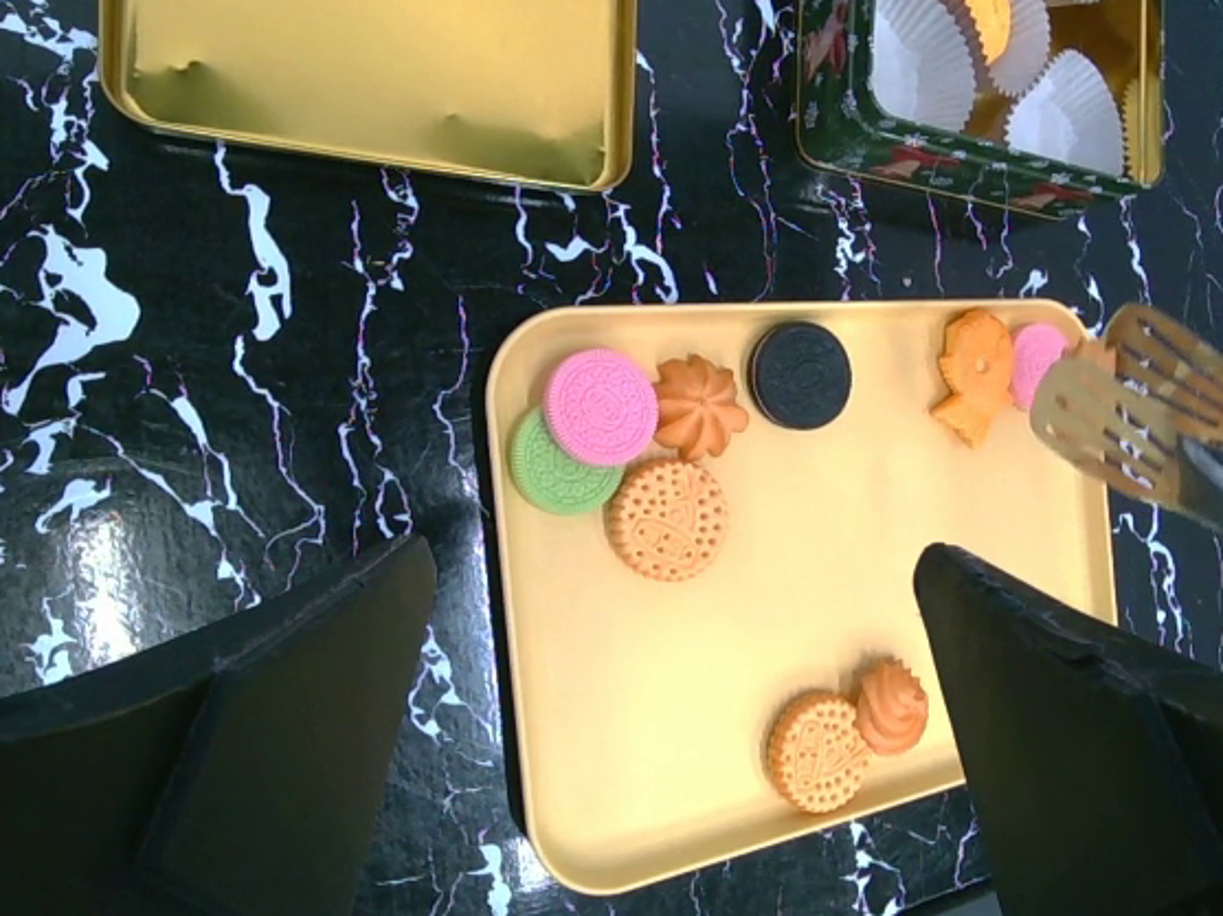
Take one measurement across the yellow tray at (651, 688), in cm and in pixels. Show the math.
Actual size ≈ 22.1 cm
Opposite edges: (782, 305), (831, 825)
Size in pixels = √((831 − 782)² + (825 − 305)²) = 522 px
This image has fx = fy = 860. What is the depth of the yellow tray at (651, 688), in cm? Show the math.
Distance from the camera = focal length × actual size ÷ size in pixels = 860 × 22.1 ÷ 522 = 36.4 cm
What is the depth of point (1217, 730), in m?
0.069
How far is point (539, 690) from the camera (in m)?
0.319
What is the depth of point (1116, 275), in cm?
45.9
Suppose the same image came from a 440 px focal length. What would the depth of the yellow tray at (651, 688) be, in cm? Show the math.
Distance from the camera = focal length × actual size ÷ size in pixels = 440 × 22.1 ÷ 522 = 18.6 cm
